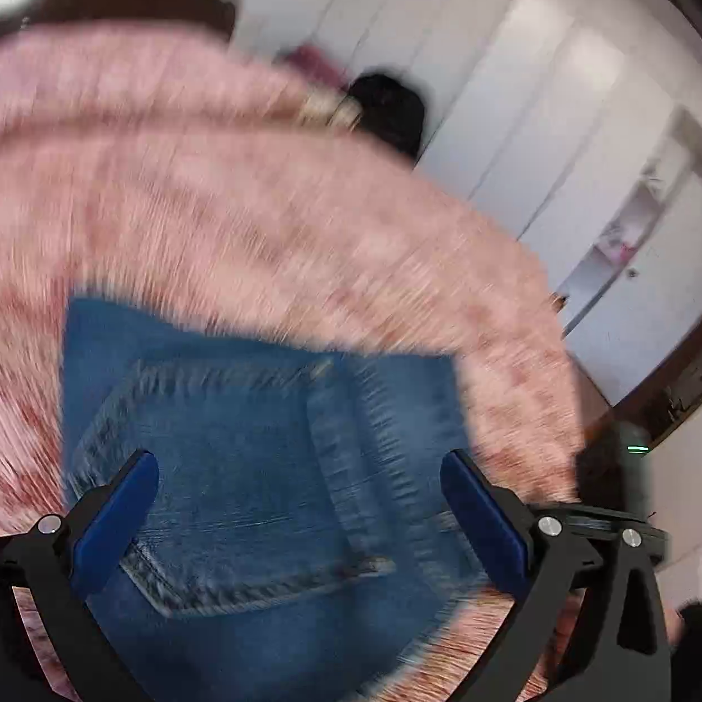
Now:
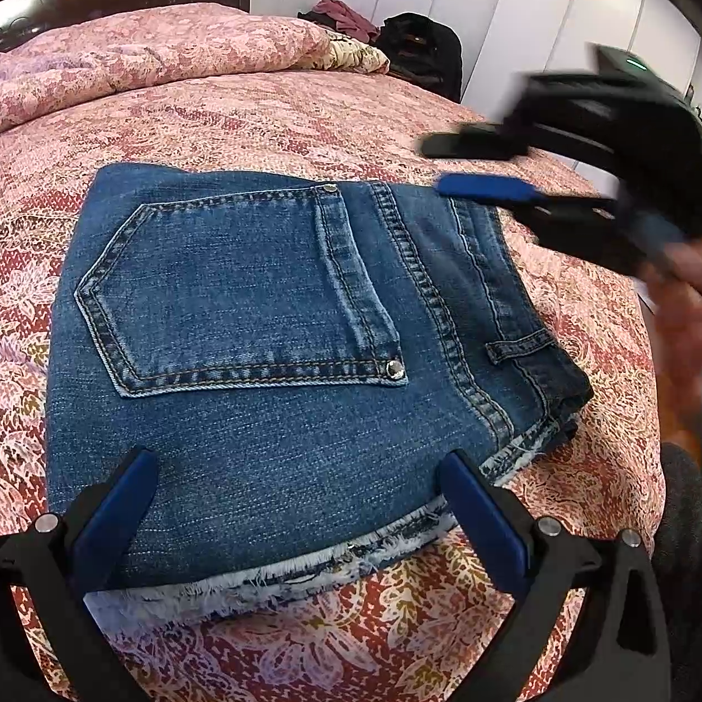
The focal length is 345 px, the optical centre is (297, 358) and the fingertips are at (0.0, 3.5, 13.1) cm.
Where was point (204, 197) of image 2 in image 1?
[203, 370]
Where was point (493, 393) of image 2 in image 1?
[441, 563]
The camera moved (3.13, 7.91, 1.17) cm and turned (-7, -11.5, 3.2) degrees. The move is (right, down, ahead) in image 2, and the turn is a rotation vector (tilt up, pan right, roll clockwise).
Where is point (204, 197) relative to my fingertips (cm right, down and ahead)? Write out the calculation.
In image 1: (203, 370)
Lens distortion: too large to triangulate
Estimated depth ≈ 17.0 cm
Right of the camera ≈ -5.1 cm
Down from the camera ≈ -8.9 cm
From the fingertips = (right, down, depth) − fingertips = (-5.1, -8.9, 17.0) − (0.0, 3.5, 13.1) = (-5.1, -12.4, 3.9) cm
Between the fingers? no
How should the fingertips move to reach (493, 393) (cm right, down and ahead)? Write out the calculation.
In image 1: (441, 563)
Lens distortion: too large to triangulate
Estimated depth ≈ 14.0 cm
Right of the camera ≈ 9.0 cm
Down from the camera ≈ 1.6 cm
From the fingertips = (right, down, depth) − fingertips = (9.0, 1.6, 14.0) − (0.0, 3.5, 13.1) = (9.0, -1.9, 0.9) cm
Between the fingers? no
